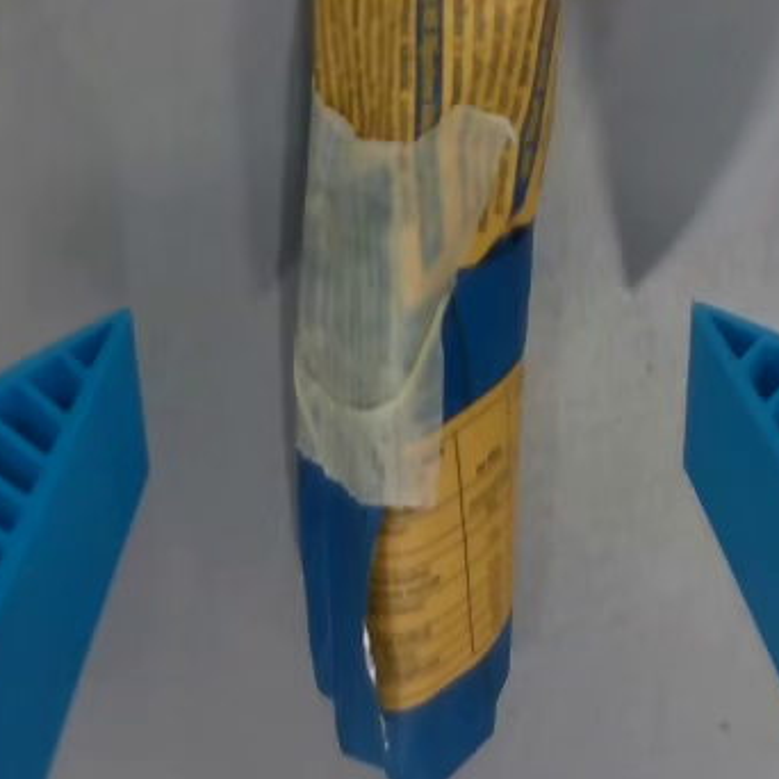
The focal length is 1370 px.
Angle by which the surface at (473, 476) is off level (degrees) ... 48
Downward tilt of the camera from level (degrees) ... 61
